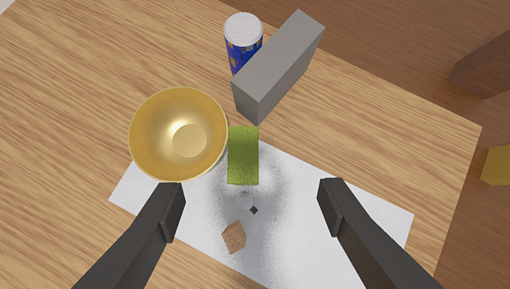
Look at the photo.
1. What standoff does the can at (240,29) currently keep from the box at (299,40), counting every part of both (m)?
Around 0.014m
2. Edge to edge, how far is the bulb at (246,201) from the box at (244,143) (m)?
Around 0.012m
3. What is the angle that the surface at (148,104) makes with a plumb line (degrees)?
Around 14 degrees
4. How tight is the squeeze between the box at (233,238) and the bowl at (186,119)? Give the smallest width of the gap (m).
Around 0.096m
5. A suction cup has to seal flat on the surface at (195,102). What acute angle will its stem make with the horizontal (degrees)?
Around 31 degrees
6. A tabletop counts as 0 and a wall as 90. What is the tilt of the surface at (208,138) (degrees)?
Around 14 degrees
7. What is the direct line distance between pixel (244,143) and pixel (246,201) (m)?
Around 0.176m
